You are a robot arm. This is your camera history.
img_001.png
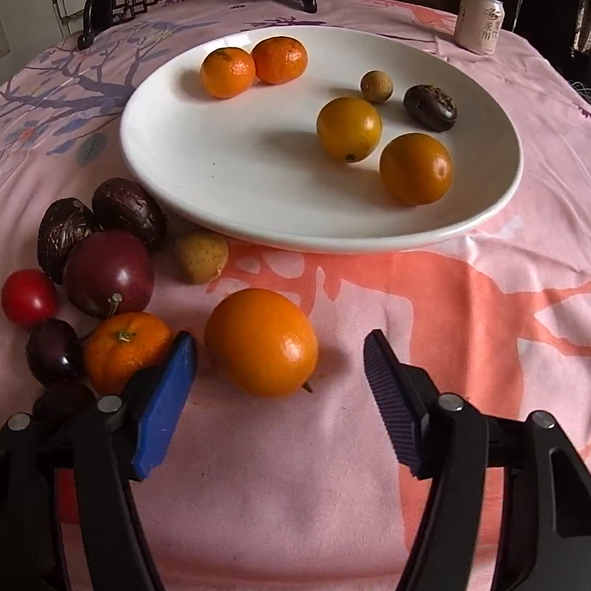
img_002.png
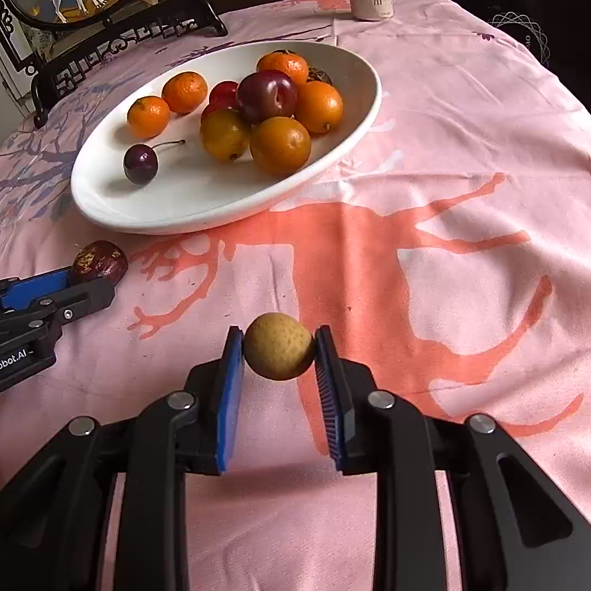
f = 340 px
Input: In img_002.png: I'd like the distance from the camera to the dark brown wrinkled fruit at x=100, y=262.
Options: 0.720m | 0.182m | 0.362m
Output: 0.182m
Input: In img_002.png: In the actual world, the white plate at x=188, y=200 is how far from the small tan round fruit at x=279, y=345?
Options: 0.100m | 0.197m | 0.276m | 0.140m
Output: 0.140m
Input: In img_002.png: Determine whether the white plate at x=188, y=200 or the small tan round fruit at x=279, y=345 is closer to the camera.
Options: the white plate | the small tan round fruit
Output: the small tan round fruit
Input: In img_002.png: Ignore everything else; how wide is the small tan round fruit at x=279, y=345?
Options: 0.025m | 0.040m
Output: 0.025m
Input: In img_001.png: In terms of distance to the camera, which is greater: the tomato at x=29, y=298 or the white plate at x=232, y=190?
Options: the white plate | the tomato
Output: the white plate
